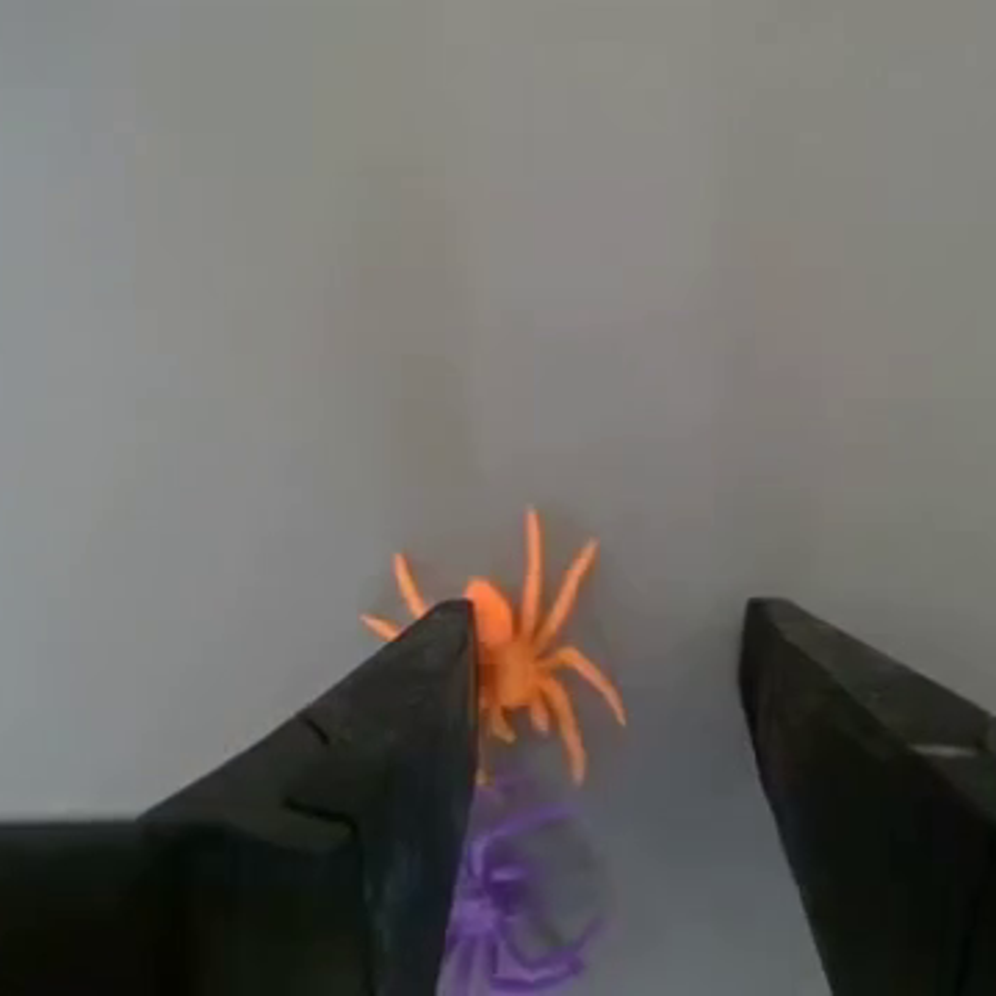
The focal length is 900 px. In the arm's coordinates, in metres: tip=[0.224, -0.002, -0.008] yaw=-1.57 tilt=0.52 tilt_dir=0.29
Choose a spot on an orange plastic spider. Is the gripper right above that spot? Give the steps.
Orange plastic spider: pixel (510, 643)
Spot straight below the gripper: (617, 647)
Offset right in the picture: about -0.013 m
Offset up in the picture: about 0.000 m
Picture right, in the arm's axes = (cos(yaw), sin(yaw)) = (cos(-1.57), sin(-1.57)) = (0.001, -1.000)
Picture up, in the arm's axes = (-sin(yaw), cos(yaw)) = (1.000, 0.001)
Move = offset right * picture right + offset up * picture up = -0.013 * (0.001, -1.000) + 0.000 * (1.000, 0.001) = (0.000, 0.013) m
Goal = tip + move = (0.224, -0.002) + (0.000, 0.013) = (0.224, 0.011) m
Distance to move = sqrt(0.000^2 + 0.013^2) = 0.013 m
Lined up (within 0.02 m)? 0.013 < 0.02, so yes
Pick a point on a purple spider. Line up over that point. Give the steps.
Purple spider: pixel (521, 886)
Spot straight below the gripper: (617, 647)
Offset right in the picture: about -0.012 m
Offset up in the picture: about -0.029 m
Picture right, in the arm's axes = (cos(yaw), sin(yaw)) = (cos(-1.57), sin(-1.57)) = (0.001, -1.000)
Picture up, in the arm's axes = (-sin(yaw), cos(yaw)) = (1.000, 0.001)
Move = offset right * picture right + offset up * picture up = -0.012 * (0.001, -1.000) + (-0.029) * (1.000, 0.001) = (-0.029, 0.012) m
Goal = tip + move = (0.224, -0.002) + (-0.029, 0.012) = (0.195, 0.010) m
Distance to move = sqrt((-0.029)^2 + 0.012^2) = 0.031 m
Lined up already (within 0.02 m)? 0.031 >= 0.02, so no
